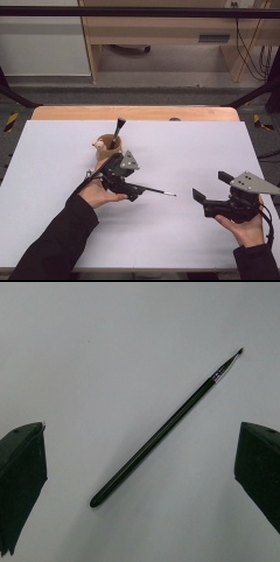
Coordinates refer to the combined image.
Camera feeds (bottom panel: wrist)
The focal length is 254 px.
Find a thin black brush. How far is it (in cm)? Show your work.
Position in the image: (167, 424)
Opposite edges: (91, 506), (242, 350)
Size in pixels = sqrt((242 - 91)**2 + (506 - 350)**2) = 217 px
Actual size ~ 14.6 cm
Depth = focal length * actual size / size in pixels = 254 * 14.6 / 217 = 17.1 cm
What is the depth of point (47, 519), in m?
0.150
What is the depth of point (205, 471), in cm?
14.9
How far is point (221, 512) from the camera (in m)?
0.139
